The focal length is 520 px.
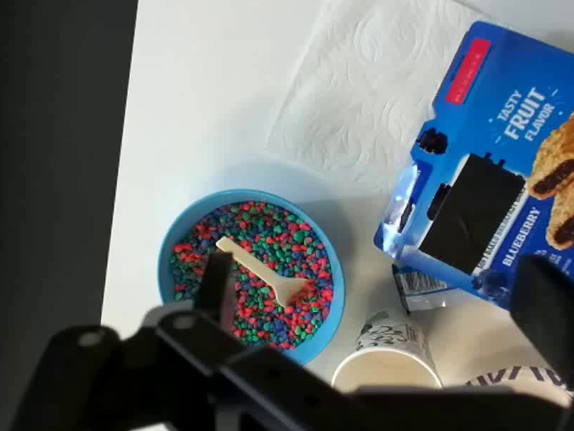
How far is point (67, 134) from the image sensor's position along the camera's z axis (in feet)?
3.210

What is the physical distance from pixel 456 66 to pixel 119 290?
0.405m

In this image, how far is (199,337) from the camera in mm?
110

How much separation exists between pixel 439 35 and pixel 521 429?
416 millimetres

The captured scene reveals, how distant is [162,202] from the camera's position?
0.538 meters

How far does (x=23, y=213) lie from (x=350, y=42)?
823mm

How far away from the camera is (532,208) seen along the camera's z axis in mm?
420

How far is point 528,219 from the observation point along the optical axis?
422 mm

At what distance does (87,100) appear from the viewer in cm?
95.9

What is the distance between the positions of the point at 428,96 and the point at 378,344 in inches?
8.57

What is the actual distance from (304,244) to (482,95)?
0.198 m

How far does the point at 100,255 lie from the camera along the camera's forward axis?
1.010 metres

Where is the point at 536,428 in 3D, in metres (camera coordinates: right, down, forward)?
(0.041, 0.035, 0.088)

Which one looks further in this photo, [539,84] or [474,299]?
[474,299]

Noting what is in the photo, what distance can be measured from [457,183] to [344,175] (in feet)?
0.351

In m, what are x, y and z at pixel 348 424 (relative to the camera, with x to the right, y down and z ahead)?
(0.009, 0.031, 0.077)

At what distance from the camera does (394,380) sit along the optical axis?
0.509 meters

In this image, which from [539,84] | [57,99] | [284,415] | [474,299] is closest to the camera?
[284,415]

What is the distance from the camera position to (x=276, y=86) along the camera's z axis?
48.9cm

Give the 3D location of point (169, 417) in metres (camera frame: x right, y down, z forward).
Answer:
(-0.026, 0.045, 0.116)

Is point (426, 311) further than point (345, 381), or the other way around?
point (426, 311)

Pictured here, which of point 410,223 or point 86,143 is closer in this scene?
point 410,223

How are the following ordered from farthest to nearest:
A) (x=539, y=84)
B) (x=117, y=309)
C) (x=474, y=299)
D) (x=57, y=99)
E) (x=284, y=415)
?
(x=57, y=99) > (x=117, y=309) > (x=474, y=299) > (x=539, y=84) > (x=284, y=415)
